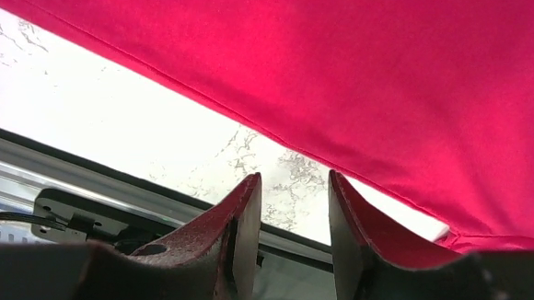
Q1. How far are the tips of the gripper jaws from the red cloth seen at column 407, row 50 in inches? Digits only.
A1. 3.9

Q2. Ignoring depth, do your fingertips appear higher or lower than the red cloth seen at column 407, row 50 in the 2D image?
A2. lower

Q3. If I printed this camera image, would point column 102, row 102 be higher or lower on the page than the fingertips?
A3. higher

